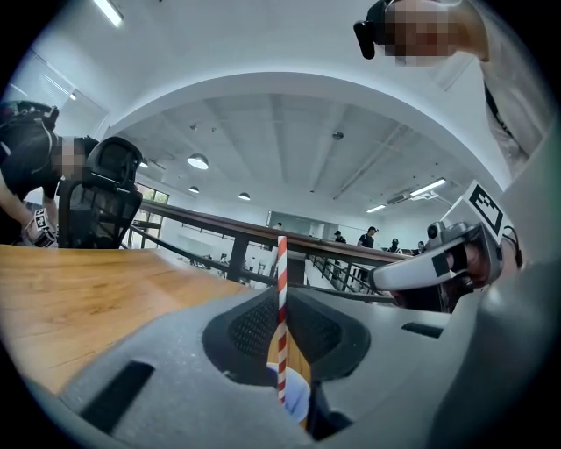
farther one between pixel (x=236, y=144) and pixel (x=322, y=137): Pixel (x=236, y=144).
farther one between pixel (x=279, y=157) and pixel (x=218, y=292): Pixel (x=279, y=157).
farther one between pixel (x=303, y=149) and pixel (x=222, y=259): Pixel (x=222, y=259).
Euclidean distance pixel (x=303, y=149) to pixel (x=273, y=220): 363 cm.
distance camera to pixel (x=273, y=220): 645 cm.
